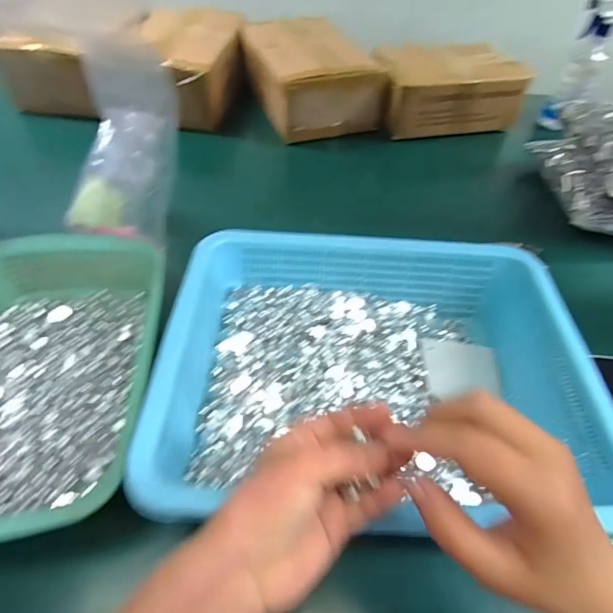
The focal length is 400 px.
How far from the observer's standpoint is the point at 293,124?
0.761 m

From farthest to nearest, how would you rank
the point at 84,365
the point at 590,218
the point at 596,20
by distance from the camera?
the point at 596,20 → the point at 590,218 → the point at 84,365

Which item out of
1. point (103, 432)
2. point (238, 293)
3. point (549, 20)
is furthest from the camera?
point (549, 20)

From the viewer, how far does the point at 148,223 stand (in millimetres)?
534

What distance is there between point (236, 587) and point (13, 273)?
458mm

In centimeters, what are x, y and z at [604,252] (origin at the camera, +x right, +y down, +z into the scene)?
(46.7, -8.5, 62.8)

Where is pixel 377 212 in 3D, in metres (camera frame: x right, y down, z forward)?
(0.160, -0.210, 0.902)

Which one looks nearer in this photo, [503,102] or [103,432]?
[103,432]

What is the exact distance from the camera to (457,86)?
29.47 inches

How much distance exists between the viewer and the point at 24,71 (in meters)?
0.767

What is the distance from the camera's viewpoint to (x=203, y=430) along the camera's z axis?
14.19 inches

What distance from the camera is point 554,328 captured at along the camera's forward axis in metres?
0.378

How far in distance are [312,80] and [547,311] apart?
56.1 centimetres

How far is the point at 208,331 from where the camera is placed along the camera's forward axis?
1.361 feet

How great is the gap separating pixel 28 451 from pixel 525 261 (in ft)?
1.648

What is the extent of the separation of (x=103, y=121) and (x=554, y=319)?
0.622 metres

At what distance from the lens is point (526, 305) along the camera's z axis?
16.33 inches

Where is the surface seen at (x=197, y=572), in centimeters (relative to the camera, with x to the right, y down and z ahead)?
(-4.7, 11.5, 17.4)

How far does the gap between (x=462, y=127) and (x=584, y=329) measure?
1.556 ft

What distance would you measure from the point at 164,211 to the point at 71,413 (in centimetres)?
27.9

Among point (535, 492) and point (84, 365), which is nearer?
point (535, 492)

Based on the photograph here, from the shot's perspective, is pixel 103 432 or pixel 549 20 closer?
pixel 103 432

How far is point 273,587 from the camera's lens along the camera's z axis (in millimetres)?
181
